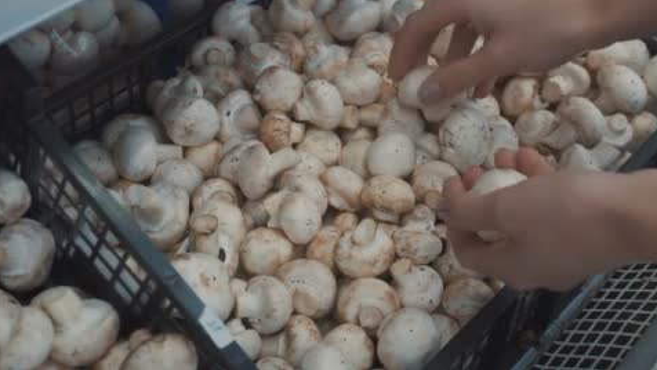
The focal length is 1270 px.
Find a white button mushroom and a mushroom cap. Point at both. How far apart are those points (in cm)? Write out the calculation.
White button mushroom: pixel (21, 254), depth ≈ 75.1 cm
Mushroom cap: pixel (465, 137), depth ≈ 86.4 cm
Offset in the image plane ≈ 28.1 cm
Depth offset = 86.4 - 75.1 = 11.3 cm
Straight-line distance = sqrt(offset in the image plane^2 + depth offset^2) = sqrt(28.1^2 + 11.3^2) = 30.3 cm
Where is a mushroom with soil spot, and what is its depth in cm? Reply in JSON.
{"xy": [79, 326], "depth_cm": 73.9}
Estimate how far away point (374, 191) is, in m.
0.85
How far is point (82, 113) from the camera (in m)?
0.86
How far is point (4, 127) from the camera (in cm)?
79.0
